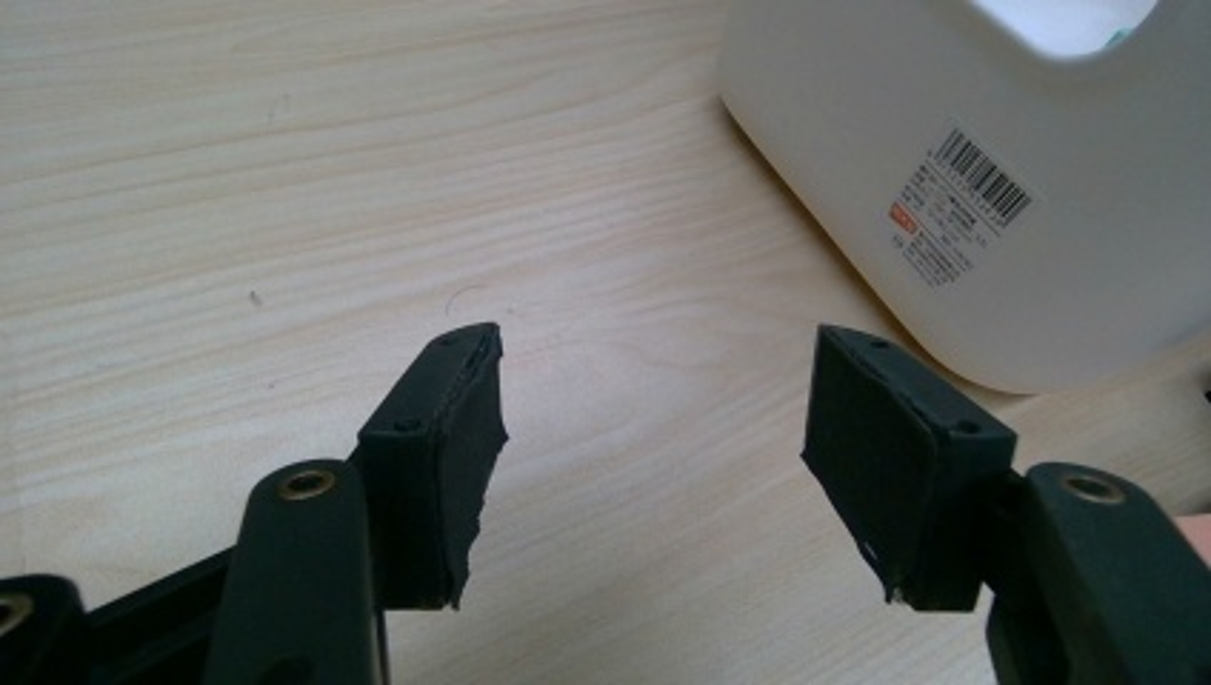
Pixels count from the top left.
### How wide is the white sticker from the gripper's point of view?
3.3 centimeters

